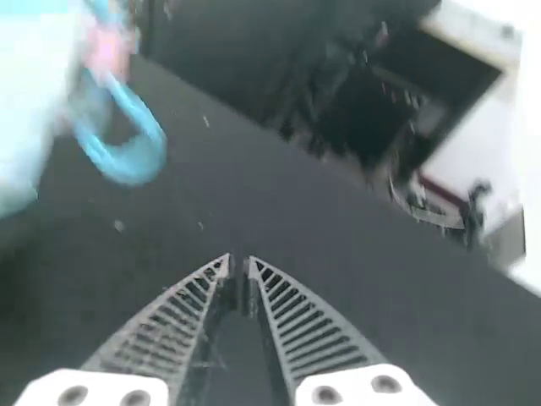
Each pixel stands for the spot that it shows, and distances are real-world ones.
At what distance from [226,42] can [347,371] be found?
0.730m

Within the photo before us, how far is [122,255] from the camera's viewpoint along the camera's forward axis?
34.4 cm

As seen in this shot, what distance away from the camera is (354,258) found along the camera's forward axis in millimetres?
408

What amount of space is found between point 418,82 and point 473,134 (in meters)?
0.351

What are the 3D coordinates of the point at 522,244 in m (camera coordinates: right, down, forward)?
(0.737, 0.128, 1.102)

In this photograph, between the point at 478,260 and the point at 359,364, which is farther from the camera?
the point at 478,260

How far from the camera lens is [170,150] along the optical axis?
442 mm

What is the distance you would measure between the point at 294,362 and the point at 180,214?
12.44 inches

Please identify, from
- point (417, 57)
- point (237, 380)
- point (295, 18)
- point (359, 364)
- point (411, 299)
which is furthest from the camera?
point (417, 57)

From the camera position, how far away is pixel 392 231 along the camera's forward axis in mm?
447

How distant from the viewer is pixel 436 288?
0.411m

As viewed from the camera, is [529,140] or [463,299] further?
[529,140]

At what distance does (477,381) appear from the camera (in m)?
0.352

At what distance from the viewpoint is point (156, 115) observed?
474mm

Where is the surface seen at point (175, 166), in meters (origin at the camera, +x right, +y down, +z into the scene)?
(-0.100, -0.037, 0.427)

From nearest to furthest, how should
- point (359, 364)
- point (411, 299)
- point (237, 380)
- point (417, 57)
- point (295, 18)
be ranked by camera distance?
point (359, 364) < point (237, 380) < point (411, 299) < point (295, 18) < point (417, 57)

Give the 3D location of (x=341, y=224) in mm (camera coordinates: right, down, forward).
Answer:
(86, 29, 434)

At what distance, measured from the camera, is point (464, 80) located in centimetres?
119.7

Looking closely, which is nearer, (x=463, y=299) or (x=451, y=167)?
(x=463, y=299)

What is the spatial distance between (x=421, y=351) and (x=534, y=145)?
114.3cm

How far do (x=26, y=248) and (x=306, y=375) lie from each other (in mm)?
321

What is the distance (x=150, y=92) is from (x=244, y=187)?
18.9 cm

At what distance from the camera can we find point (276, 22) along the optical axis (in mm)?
674
